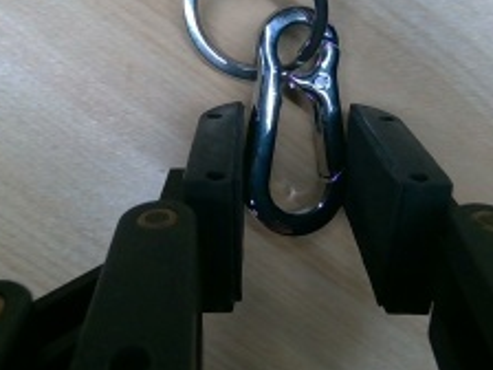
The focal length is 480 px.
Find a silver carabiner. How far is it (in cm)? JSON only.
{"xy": [313, 80], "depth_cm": 8.9}
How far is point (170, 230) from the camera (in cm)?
6.8
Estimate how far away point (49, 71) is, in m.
0.11
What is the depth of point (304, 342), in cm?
11.5
